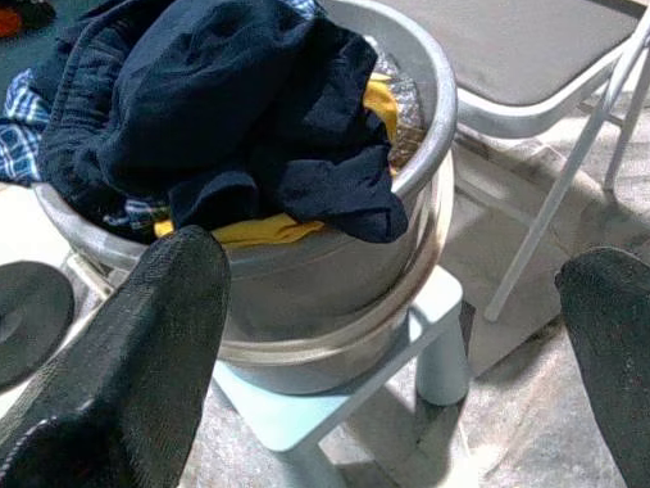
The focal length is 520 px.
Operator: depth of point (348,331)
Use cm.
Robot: 41.2 cm.
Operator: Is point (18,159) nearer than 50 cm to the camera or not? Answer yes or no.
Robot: Yes.
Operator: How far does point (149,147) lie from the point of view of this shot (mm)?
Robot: Roughly 282 mm.
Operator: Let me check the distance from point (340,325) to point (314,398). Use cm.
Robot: About 18.8 cm.
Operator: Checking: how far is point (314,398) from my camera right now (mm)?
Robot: Close to 564 mm.
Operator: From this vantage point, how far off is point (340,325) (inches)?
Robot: It's about 16.1 in away.
